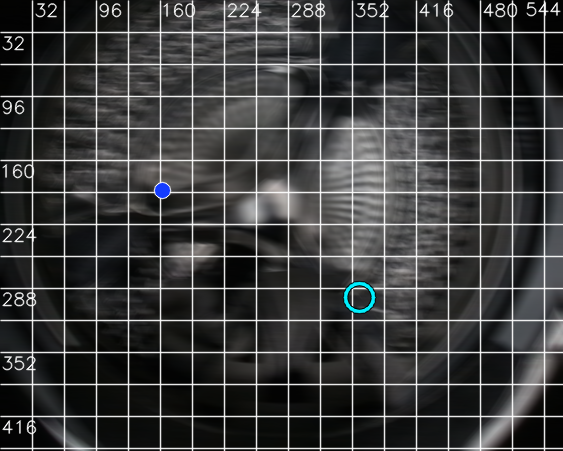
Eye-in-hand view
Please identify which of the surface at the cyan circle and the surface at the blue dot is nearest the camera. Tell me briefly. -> The surface at the blue dot, by the look of it.
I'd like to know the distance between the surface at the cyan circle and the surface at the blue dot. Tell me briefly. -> Approximately 0.431 meters.
